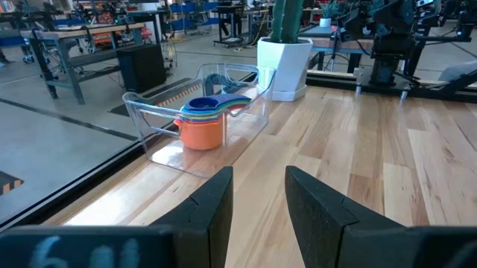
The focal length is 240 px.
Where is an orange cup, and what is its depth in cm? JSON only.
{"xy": [201, 135], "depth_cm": 38.7}
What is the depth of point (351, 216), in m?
0.06
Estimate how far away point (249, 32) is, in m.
5.26
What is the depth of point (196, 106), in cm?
40.5
